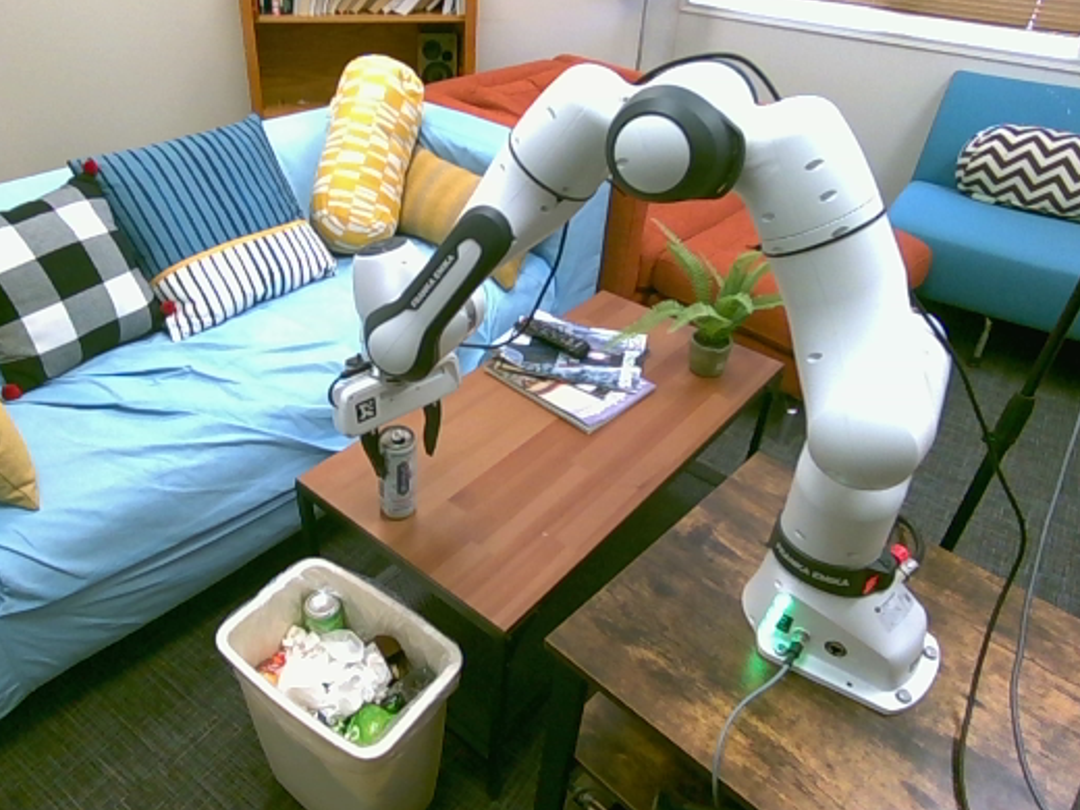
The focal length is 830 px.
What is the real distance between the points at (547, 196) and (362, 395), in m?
0.402
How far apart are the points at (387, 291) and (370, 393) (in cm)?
15.4
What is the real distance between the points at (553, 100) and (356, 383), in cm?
46.8
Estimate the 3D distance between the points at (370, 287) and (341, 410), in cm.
17.5
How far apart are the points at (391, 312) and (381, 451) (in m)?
0.295
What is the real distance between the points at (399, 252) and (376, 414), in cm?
23.6
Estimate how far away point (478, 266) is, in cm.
88.8
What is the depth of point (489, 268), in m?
0.890
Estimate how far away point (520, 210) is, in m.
0.869
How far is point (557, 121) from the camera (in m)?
0.815
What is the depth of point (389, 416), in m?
1.163
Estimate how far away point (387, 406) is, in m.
1.153
